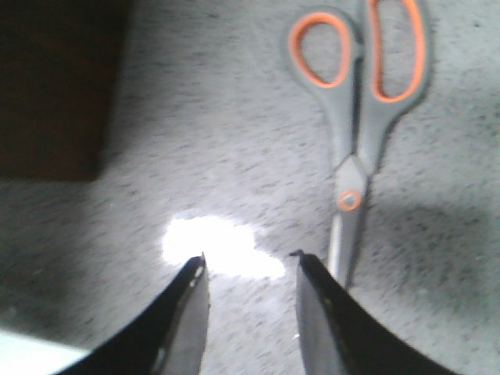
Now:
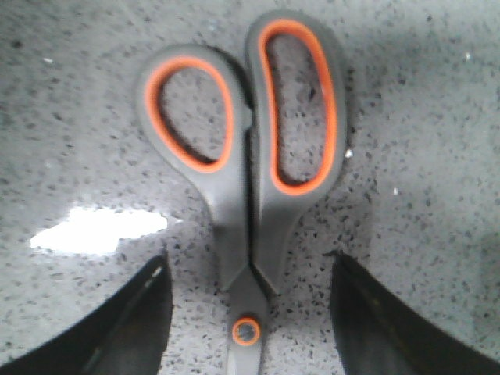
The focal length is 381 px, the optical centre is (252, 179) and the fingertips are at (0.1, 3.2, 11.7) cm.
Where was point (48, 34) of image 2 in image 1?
[231, 8]
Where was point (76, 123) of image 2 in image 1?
[243, 63]
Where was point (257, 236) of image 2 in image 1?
[359, 132]
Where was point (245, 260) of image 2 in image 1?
[350, 149]
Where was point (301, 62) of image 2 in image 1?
[398, 15]
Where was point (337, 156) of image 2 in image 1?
[422, 76]
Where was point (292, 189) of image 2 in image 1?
[387, 99]
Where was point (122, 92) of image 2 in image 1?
[274, 42]
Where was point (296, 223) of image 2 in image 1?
[389, 122]
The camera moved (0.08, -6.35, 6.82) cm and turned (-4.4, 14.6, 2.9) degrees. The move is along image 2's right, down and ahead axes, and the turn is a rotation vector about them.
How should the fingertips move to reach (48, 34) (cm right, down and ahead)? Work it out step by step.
Match in image 1: (231, 8)
Lens distortion: small
Corrected for the turn = (231, 8) rotated by (4.4, -14.6, -2.9) degrees = (117, -35)
Disparity in x = 117 − 48 = 69 px
Pixels from centre = 117 − 252 = -135 px
Depth = (focal length × move right − pixels from centre × move ahead) ÷ disparity = (381 × 0.08 − (-135) × 6.82) ÷ 69 = (30.48 − (-920.7)) ÷ 69 = 951.18 ÷ 69 = 13.8 cm
Right of the camera = (x − centre x) × depth ÷ focal length = (48 − 252) × 13.8 ÷ 381 = -7.4 cm
Down from the camera = (y − centre y) × depth ÷ focal length = (34 − 179) × 13.8 ÷ 381 = -5.3 cm
From the fingertips = (right, down, depth) − fingertips = (-7.4, -5.3, 13.8) − (0.1, 3.2, 11.7) = (-7.5, -8.5, 2.1) cm
Between the fingers? no
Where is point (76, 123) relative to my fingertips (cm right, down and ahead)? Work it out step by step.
Match in image 1: (243, 63)
Lens distortion: small
Corrected for the turn = (243, 63) rotated by (4.4, -14.6, -2.9) degrees = (134, 28)
Disparity in y = 28 − 123 = -95 px
Pixels from centre = 28 − 179 = -151 px
Depth = (focal length × move down − pixels from centre × move ahead) ÷ disparity = (381 × (-6.35) − (-151) × 6.82) ÷ (-95) = (-2419.35 − (-1029.82)) ÷ (-95) = -1389.53 ÷ (-95) = 14.6 cm
Right of the camera = (x − centre x) × depth ÷ focal length = (76 − 252) × 14.6 ÷ 381 = -6.7 cm
Down from the camera = (y − centre y) × depth ÷ focal length = (123 − 179) × 14.6 ÷ 381 = -2.1 cm
From the fingertips = (right, down, depth) − fingertips = (-6.7, -2.1, 14.6) − (0.1, 3.2, 11.7) = (-6.8, -5.3, 2.9) cm
Between the fingers? no
